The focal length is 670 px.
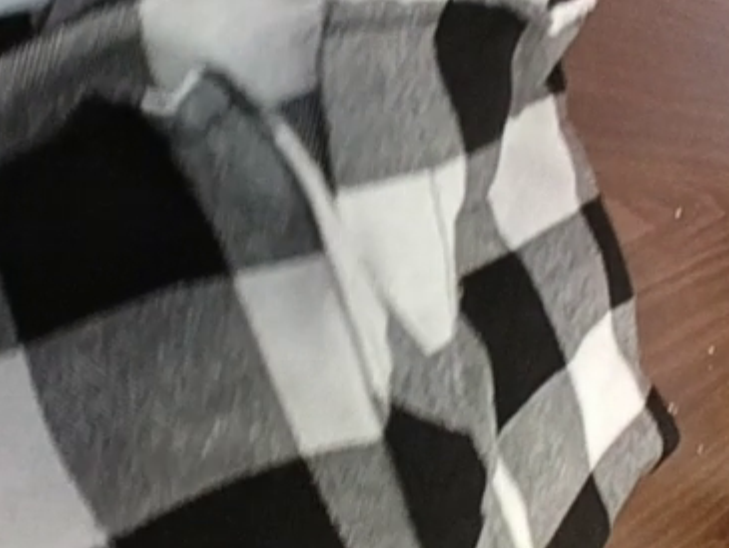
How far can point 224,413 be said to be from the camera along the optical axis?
0.124 metres

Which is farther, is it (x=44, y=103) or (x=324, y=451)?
(x=324, y=451)

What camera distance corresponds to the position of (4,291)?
10.9 cm

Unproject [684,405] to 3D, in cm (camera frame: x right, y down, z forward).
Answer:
(15.1, 6.2, 29.1)

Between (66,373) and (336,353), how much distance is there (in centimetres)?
5.2

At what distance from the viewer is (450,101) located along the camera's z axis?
0.148 m

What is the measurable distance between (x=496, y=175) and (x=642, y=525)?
187mm

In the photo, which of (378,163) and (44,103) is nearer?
(44,103)

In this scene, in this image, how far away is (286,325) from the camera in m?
0.129

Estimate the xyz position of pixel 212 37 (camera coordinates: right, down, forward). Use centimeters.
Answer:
(-2.9, -4.5, 12.2)

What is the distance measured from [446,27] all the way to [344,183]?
0.046 m

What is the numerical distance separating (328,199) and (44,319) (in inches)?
2.31

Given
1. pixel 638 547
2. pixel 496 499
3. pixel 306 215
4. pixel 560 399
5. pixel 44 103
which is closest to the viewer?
pixel 44 103

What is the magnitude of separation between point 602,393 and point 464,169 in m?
0.095

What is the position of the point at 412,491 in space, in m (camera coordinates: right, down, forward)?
(0.010, 0.047, 0.140)

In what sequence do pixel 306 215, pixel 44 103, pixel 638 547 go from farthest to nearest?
1. pixel 638 547
2. pixel 306 215
3. pixel 44 103

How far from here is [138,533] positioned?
115 millimetres

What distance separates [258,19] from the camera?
0.125 metres

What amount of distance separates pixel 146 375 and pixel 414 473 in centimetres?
6.0

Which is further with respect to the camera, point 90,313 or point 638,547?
point 638,547

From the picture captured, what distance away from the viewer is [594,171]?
0.820 ft

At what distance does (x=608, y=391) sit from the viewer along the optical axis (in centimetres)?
20.7

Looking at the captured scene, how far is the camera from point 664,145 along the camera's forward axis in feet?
0.931
